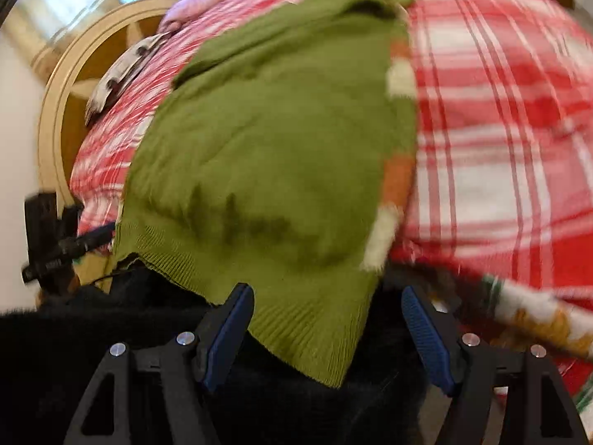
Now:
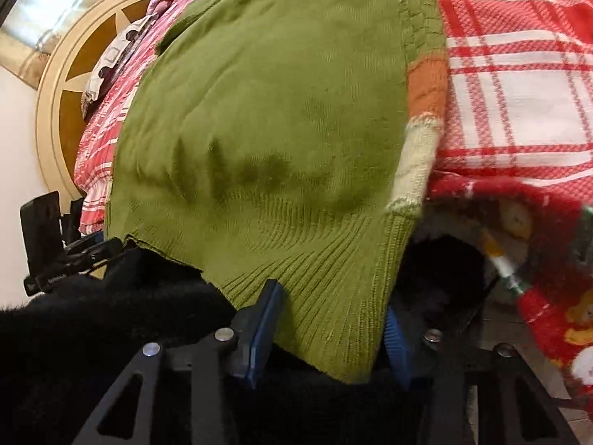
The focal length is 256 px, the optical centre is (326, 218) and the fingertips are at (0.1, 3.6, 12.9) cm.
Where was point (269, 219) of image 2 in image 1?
[269, 263]
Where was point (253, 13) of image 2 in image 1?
[267, 76]
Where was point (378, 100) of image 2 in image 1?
[360, 184]
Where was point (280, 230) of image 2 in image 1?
[278, 273]
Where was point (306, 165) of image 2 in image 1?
[303, 226]
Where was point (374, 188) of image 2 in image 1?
[351, 249]
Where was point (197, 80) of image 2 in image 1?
[213, 130]
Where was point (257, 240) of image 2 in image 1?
[258, 279]
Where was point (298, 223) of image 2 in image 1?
[294, 270]
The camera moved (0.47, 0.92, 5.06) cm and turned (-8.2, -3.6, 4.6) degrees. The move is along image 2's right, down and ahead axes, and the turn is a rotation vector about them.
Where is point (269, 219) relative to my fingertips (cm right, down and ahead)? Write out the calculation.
In image 1: (269, 263)
Lens distortion: small
Without the rotation = (269, 263) rotated by (8.2, 3.6, -4.6) degrees = (289, 229)
Shift in x = 289 − 269 = 20 px
Pixels from centre = 289 − 326 = -37 px
Depth = (focal length × move right − pixels from centre × move ahead) ÷ shift = (256 × 0.47 − (-37) × 5.06) ÷ 20 = (120.32 − (-187.22)) ÷ 20 = 307.54 ÷ 20 = 15.4 cm
Right of the camera = (x − centre x) × depth ÷ focal length = (269 − 326) × 15.4 ÷ 256 = -3.4 cm
Down from the camera = (y − centre y) × depth ÷ focal length = (219 − 218) × 15.4 ÷ 256 = 0.1 cm
Offset = (right, down, depth) − fingertips = (-3.4, 0.1, 15.4) − (0.1, 3.6, 12.9) = (-3.5, -3.5, 2.5) cm
Between the fingers? no
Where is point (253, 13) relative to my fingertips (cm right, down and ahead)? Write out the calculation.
In image 1: (267, 76)
Lens distortion: too large to triangulate
Estimated depth ≈ 17.2 cm
Right of the camera ≈ -6.8 cm
Down from the camera ≈ -19.1 cm
Offset = (right, down, depth) − fingertips = (-6.8, -19.1, 17.2) − (0.1, 3.6, 12.9) = (-6.9, -22.7, 4.3) cm
Between the fingers? no
